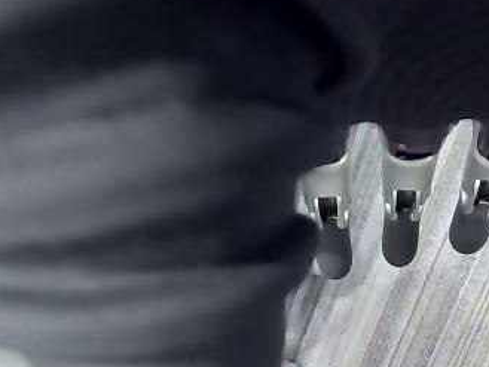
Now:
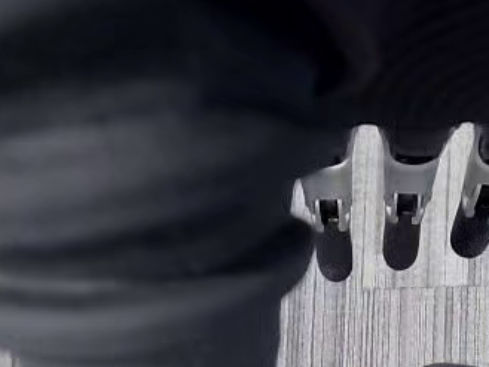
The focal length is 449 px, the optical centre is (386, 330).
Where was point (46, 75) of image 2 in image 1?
on the gripper
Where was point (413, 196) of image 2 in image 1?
on the gripper
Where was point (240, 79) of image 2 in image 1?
on the gripper
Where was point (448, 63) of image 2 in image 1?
on the gripper
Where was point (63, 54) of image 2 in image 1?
on the gripper
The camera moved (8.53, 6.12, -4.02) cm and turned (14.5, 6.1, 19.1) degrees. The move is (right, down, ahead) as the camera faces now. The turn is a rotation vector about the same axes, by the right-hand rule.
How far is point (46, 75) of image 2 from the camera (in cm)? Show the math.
In image 1: it moves with the camera, so can't triangulate
Depth ≈ 3.5 cm
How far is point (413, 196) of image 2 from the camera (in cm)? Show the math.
In image 1: it moves with the camera, so can't triangulate
Depth ≈ 15.1 cm
